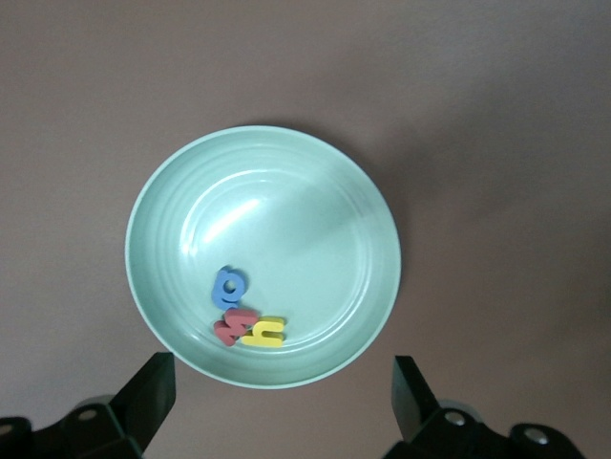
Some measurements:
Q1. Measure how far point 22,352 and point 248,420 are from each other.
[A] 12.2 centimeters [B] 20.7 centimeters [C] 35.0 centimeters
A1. B

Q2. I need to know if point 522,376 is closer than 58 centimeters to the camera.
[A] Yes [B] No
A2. A

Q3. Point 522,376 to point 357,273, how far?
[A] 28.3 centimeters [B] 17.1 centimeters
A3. B

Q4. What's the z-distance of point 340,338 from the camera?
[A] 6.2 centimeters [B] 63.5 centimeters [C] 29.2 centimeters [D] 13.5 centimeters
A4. C

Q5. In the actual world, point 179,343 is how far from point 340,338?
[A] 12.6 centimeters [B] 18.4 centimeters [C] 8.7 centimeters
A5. A

